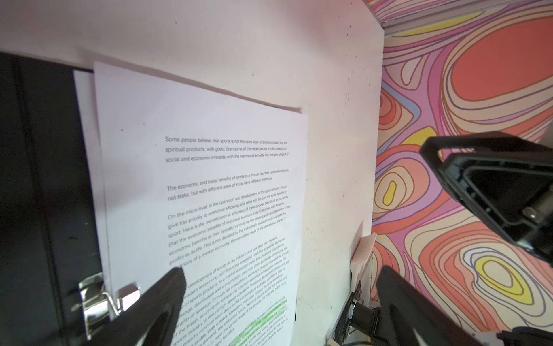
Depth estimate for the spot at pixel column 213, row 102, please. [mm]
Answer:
The depth is 154 mm.
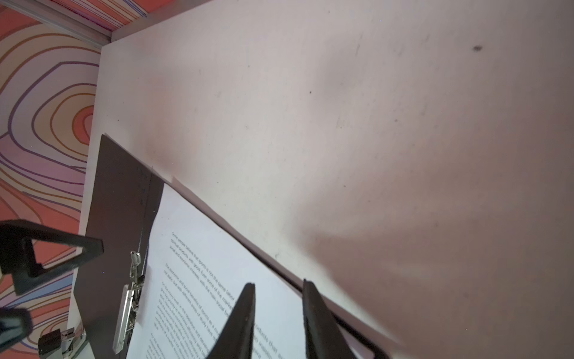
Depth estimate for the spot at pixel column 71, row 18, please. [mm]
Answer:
The depth is 401 mm.
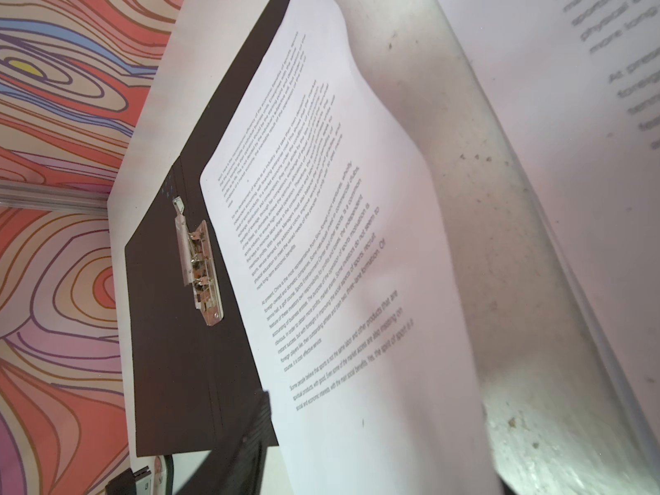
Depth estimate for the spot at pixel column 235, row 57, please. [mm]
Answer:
The depth is 264 mm.
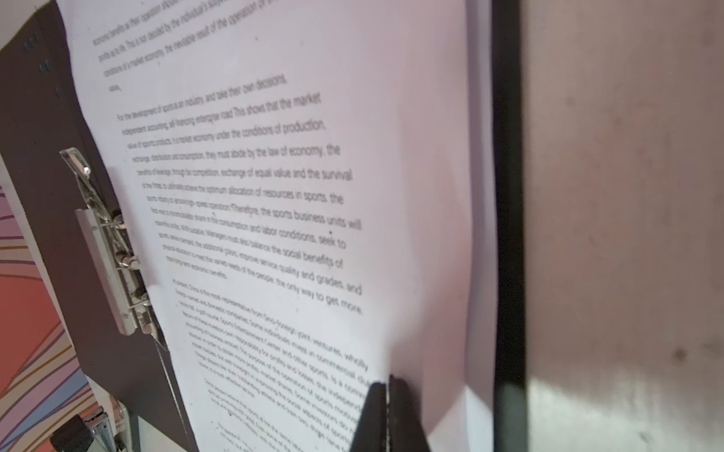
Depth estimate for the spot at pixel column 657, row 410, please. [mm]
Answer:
The depth is 72 mm.
